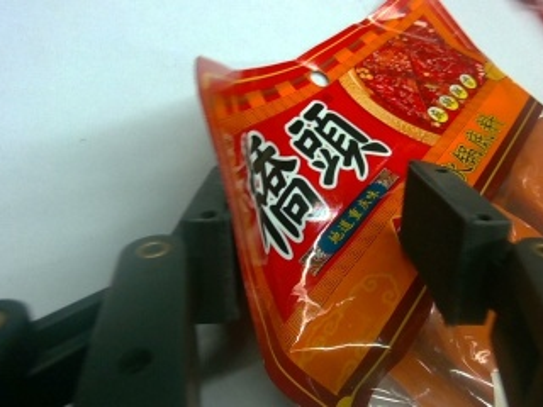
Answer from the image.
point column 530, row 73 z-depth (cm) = 19
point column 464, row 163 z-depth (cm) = 13
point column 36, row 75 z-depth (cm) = 11
